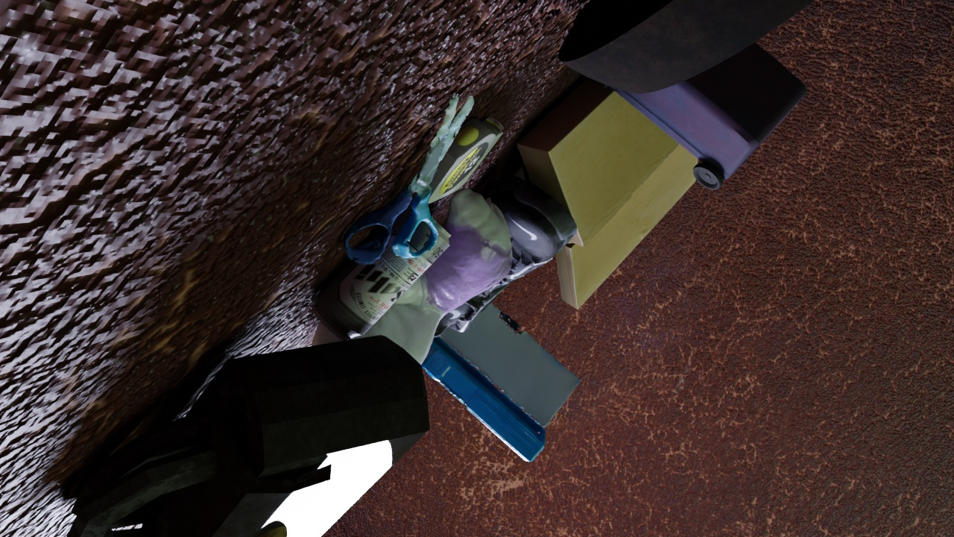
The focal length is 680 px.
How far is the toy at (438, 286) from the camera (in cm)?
58.4
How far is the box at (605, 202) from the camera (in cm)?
75.7
